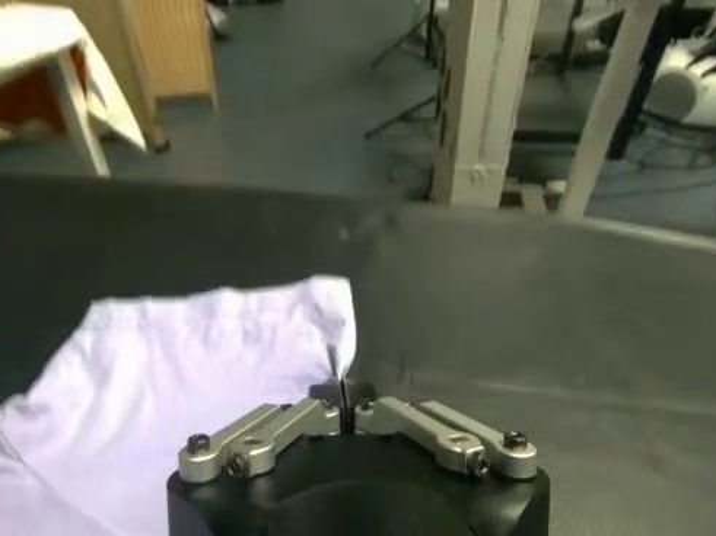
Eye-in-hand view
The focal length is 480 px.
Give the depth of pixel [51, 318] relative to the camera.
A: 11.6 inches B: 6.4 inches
A
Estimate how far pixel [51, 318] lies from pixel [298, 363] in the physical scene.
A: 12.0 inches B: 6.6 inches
B
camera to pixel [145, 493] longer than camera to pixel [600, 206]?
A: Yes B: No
B
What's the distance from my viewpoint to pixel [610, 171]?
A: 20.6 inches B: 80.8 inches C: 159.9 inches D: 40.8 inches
B
